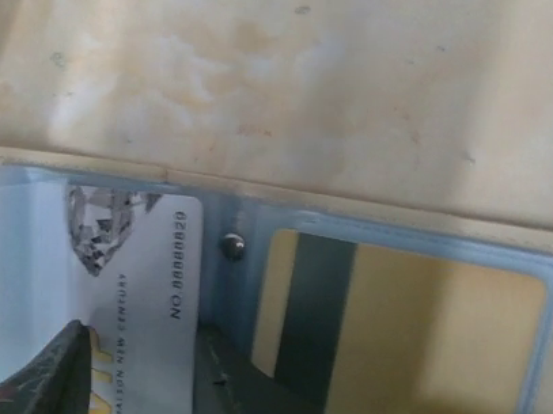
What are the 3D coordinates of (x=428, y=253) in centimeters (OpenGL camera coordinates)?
(3.1, -1.0, -13.2)

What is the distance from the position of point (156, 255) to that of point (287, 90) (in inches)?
1.94

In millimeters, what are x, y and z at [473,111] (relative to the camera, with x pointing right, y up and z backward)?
(39, 19, -130)

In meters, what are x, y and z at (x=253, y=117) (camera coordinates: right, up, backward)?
(-0.006, 0.021, -0.143)

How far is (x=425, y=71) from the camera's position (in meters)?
0.132

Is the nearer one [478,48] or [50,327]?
[478,48]

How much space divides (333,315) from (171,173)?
5.3 cm

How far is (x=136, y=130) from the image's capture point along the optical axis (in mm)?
152

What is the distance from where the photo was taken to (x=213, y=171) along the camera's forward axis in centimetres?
14.7

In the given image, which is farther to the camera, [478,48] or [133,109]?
[133,109]

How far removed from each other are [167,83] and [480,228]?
7.9 cm

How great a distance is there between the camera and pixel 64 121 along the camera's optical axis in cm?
15.8

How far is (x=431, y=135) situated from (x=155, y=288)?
0.071 meters

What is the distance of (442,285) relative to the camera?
0.133m

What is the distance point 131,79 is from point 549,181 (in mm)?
98

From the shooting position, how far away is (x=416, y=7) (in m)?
0.132

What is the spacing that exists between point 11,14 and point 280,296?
110 mm

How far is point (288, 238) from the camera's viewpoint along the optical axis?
0.138 meters

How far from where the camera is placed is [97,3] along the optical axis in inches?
6.00

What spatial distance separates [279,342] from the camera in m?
0.140
